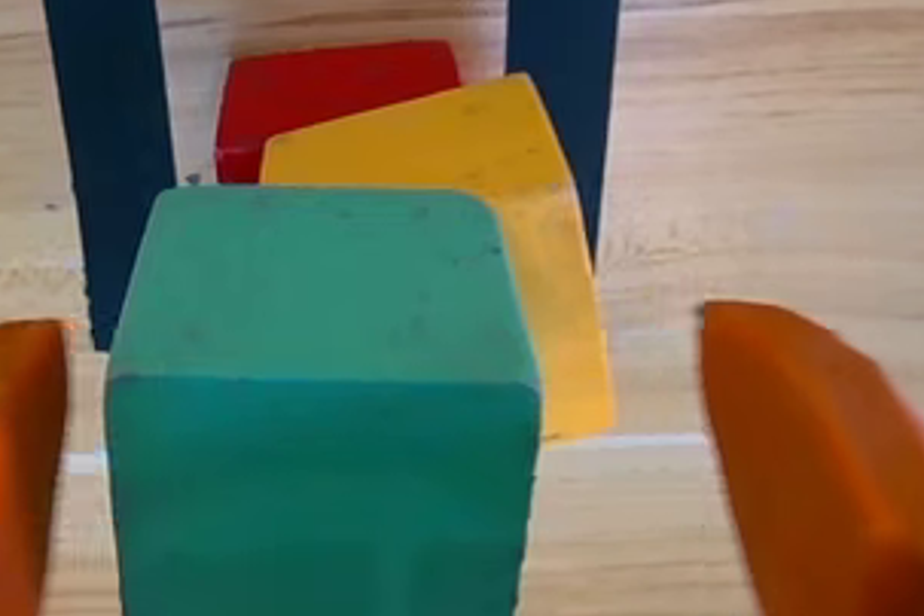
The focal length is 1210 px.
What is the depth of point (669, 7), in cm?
21.3
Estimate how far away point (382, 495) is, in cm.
11.3
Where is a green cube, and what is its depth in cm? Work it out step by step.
Location: (318, 419)
Edges: (108, 433), (541, 420)
Apparent span = √((541 − 108)² + (433 − 420)²) = 433 px
True span ≈ 3.9 cm
Distance = focal length × true span ÷ apparent span = 1210 × 3.9 ÷ 433 = 10.9 cm
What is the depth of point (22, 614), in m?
0.114
